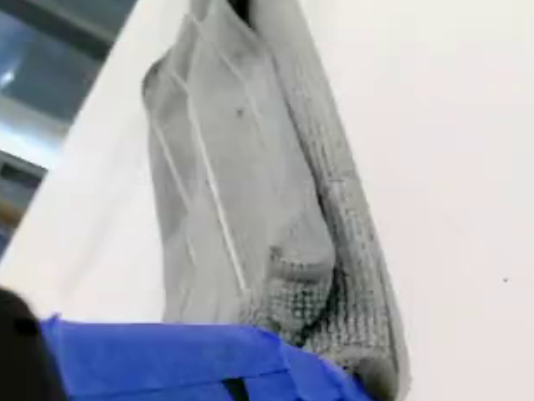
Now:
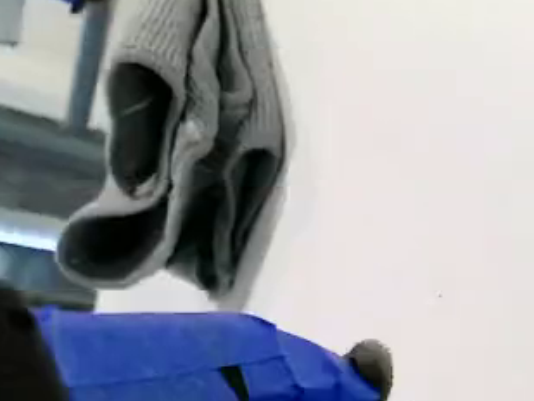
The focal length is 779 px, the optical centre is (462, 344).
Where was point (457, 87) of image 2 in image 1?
out of view
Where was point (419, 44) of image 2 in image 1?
out of view
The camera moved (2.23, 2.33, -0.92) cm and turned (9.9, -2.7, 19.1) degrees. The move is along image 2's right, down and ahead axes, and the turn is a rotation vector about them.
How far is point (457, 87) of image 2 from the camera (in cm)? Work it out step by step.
Match in image 1: out of view, so can't triangulate
Depth by eye ~ 18.7 cm
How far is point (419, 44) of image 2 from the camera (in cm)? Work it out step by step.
Match in image 1: out of view, so can't triangulate
Depth by eye ~ 20.5 cm
